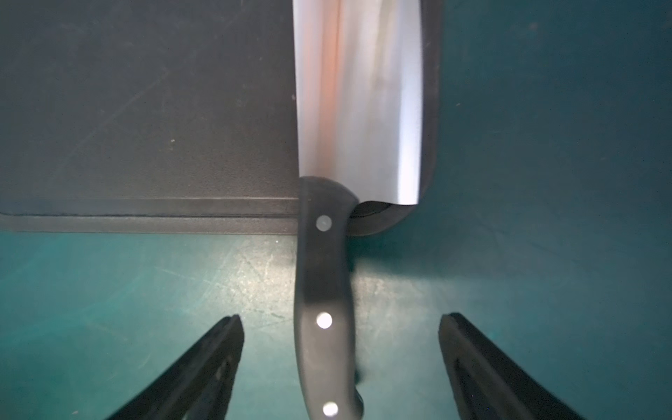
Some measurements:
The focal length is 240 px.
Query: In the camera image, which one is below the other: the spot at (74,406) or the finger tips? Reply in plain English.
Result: The spot at (74,406) appears below the finger tips in the camera image.
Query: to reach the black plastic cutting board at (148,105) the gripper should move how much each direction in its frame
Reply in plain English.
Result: Seen from the gripper's frame, the fingertips reach the black plastic cutting board by moving 11.5 centimeters left, 7.5 centimeters up and 8.4 centimeters forward.
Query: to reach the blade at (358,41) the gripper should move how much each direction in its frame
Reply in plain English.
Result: Seen from the gripper's frame, the fingertips reach the blade by moving 0.7 centimeters right, 10.5 centimeters up and 8.8 centimeters forward.
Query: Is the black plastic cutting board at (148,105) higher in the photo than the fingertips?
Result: Yes.
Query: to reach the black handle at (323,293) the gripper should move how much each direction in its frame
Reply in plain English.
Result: Seen from the gripper's frame, the fingertips reach the black handle at (323,293) by moving 1.1 centimeters left, 0.1 centimeters up and 2.3 centimeters forward.
